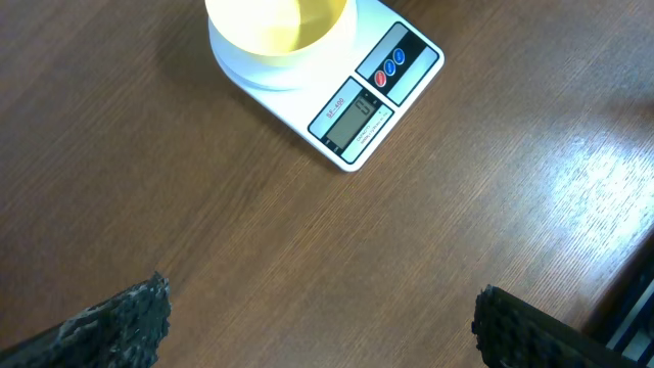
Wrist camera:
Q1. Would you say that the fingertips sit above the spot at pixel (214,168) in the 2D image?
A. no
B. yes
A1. A

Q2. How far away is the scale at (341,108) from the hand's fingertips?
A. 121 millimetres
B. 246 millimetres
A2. B

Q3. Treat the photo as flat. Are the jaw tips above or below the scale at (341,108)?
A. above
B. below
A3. B

